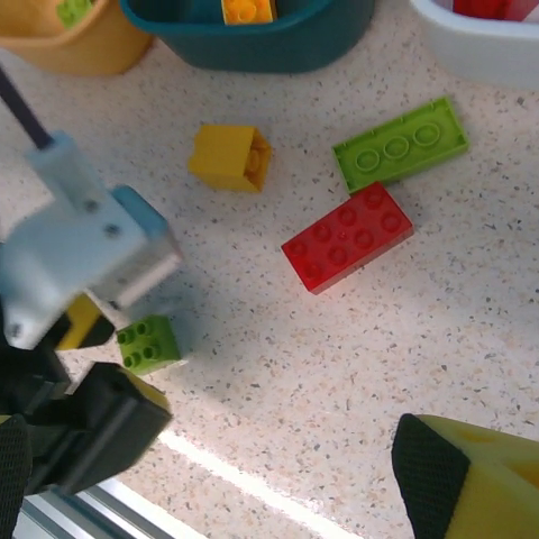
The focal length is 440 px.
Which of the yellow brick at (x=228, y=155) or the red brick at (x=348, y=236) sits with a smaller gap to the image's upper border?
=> the yellow brick
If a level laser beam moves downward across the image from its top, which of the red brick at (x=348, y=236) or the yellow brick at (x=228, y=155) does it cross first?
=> the yellow brick
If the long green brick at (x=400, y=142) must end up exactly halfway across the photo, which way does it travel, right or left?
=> left
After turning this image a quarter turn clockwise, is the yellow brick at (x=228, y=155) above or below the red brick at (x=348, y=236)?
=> above
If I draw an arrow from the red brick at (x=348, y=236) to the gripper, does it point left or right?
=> left
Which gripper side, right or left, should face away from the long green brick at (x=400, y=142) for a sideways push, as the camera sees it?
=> left
